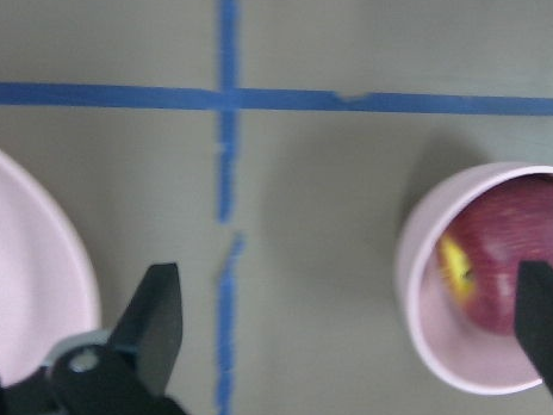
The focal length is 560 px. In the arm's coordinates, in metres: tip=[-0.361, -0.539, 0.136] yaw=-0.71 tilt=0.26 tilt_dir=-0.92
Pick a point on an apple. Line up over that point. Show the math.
Apple: at (530, 216)
Going straight down, the gripper lands at: (272, 159)
Gap right in the picture ≈ 0.109 m
Gap up in the picture ≈ -0.021 m
Picture right, in the arm's axes = (cos(yaw), sin(yaw)) = (cos(-0.71), sin(-0.71)) = (0.758, -0.652)
Picture up, in the arm's axes = (-sin(yaw), cos(yaw)) = (0.652, 0.758)
Move = gap right * picture right + gap up * picture up = 0.109 * (0.758, -0.652) + (-0.021) * (0.652, 0.758) = (0.069, -0.087) m
New position = tip + move = (-0.361, -0.539) + (0.069, -0.087) = (-0.292, -0.626) m
Distance to move = sqrt(0.069^2 + (-0.087)^2) = 0.111 m
Lined up before the move (within 0.02 m)? 0.111 >= 0.02, so no
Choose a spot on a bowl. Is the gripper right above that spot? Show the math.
Bowl: at (478, 361)
Going straight down, the gripper lands at: (272, 159)
Gap right in the picture ≈ 0.096 m
Gap up in the picture ≈ -0.104 m
Picture right, in the arm's axes = (cos(yaw), sin(yaw)) = (cos(-0.71), sin(-0.71)) = (0.758, -0.652)
Picture up, in the arm's axes = (-sin(yaw), cos(yaw)) = (0.652, 0.758)
Move = gap right * picture right + gap up * picture up = 0.096 * (0.758, -0.652) + (-0.104) * (0.652, 0.758) = (0.005, -0.141) m
New position = tip + move = (-0.361, -0.539) + (0.005, -0.141) = (-0.356, -0.680) m
Distance to move = sqrt(0.005^2 + (-0.141)^2) = 0.141 m
Lined up (within 0.02 m)? 0.141 >= 0.02, so no
